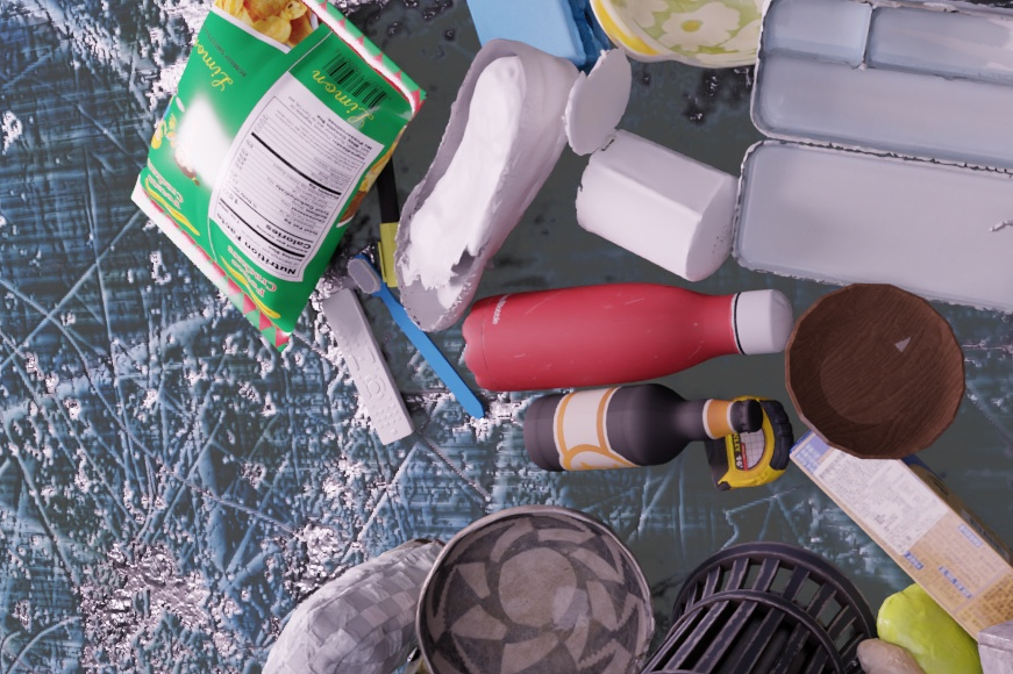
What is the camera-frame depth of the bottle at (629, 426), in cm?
76.5
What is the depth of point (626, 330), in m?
0.728
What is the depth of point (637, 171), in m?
0.662
